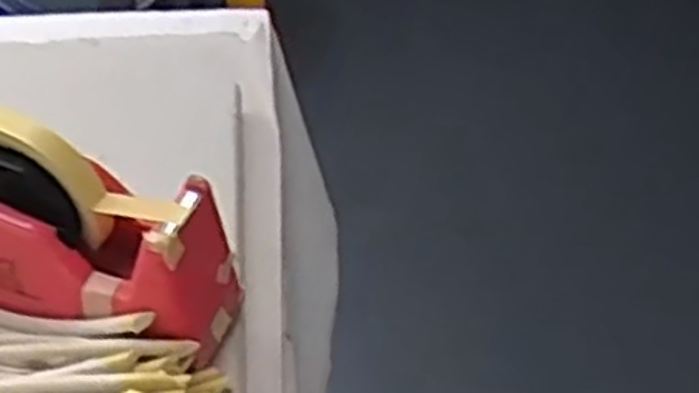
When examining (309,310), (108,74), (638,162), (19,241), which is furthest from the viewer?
(638,162)

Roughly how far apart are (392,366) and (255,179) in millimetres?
1329

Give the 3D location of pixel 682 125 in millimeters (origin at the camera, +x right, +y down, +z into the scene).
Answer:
(648, -138, 1932)

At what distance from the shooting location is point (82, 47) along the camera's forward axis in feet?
2.727

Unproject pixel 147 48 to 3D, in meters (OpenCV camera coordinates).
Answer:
(-0.169, -0.124, 0.830)

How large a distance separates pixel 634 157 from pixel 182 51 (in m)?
1.273

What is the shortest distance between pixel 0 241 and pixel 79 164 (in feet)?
0.199

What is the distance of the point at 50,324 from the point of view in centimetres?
54.1

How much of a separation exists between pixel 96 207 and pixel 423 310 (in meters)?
1.608

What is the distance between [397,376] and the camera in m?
2.054

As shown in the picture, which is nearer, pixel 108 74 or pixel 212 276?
pixel 212 276

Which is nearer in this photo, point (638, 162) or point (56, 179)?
point (56, 179)

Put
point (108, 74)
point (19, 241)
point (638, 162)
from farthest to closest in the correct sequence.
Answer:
point (638, 162), point (108, 74), point (19, 241)

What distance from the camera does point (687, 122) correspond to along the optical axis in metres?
1.929

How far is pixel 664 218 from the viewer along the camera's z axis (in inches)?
80.43

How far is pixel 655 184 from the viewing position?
1.987 metres

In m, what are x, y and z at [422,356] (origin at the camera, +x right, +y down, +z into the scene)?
(0.153, 0.338, 2.075)

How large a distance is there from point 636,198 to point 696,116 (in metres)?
0.195

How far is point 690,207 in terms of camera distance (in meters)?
2.044

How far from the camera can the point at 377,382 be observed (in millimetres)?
2051

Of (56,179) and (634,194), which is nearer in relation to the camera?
(56,179)

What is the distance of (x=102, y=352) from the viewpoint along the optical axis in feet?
1.683

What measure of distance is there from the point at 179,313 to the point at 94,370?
0.171ft
